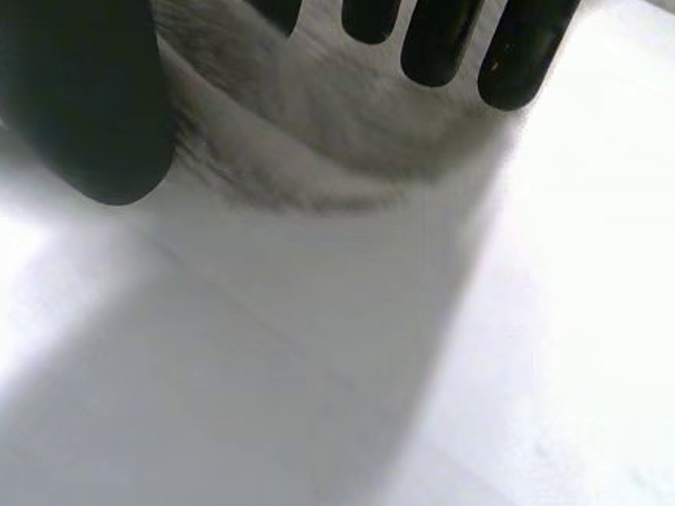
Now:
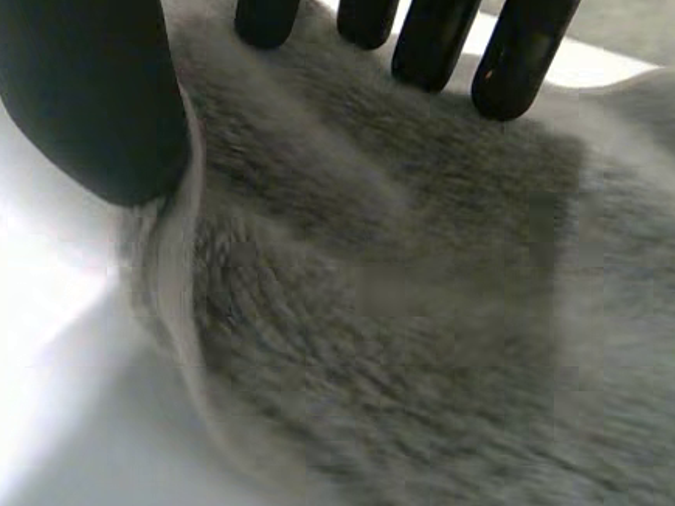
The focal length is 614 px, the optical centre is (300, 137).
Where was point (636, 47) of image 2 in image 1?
out of view
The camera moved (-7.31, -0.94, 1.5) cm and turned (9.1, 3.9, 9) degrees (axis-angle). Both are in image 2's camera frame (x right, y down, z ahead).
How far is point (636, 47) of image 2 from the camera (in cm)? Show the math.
Same point in image 1: out of view, so can't triangulate
Depth: about 57.8 cm
